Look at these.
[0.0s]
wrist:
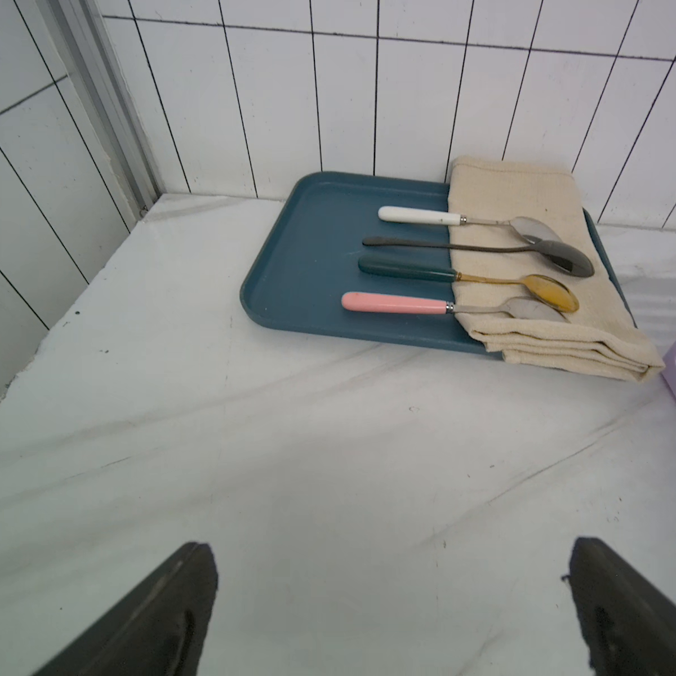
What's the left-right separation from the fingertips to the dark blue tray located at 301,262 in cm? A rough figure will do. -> 7 cm left.
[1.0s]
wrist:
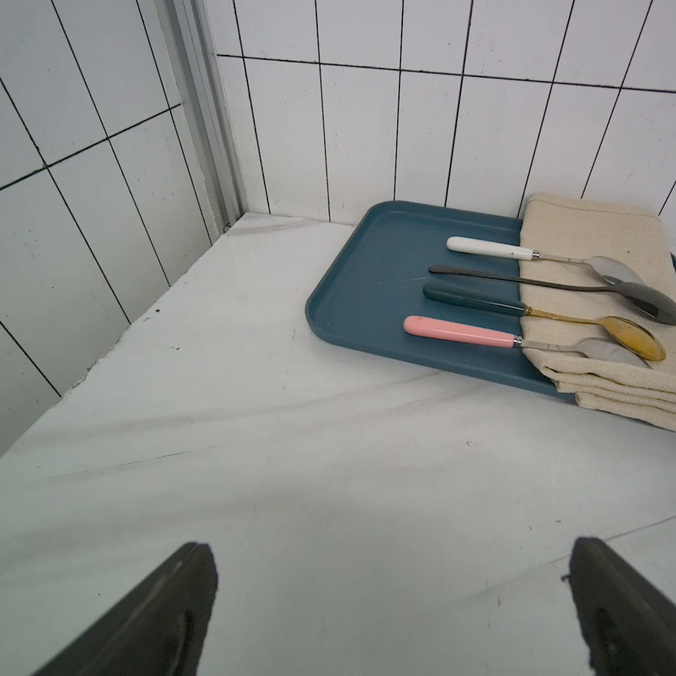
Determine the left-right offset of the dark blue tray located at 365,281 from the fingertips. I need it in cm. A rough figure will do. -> 1 cm left.
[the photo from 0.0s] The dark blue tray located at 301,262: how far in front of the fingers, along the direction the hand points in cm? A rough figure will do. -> Roughly 26 cm.
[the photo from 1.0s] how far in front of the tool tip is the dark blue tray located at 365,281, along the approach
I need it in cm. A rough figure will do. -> Roughly 26 cm.
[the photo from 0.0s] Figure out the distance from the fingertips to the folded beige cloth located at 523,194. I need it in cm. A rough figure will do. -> Roughly 38 cm.
